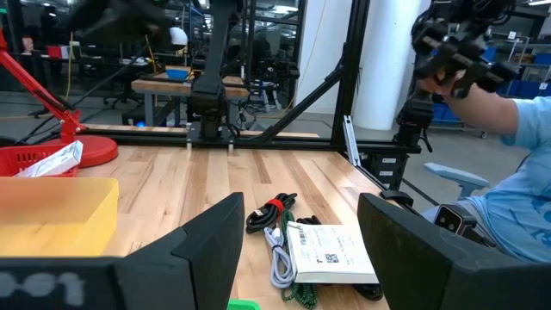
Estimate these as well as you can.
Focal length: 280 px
the packet at (331, 255) vert. offset from the tool axis, wrist cam: Down 0.150 metres
fingertips to the packet at (331, 255) along approach axis: 0.154 metres
lateral correction for the packet at (331, 255): Right 0.049 metres
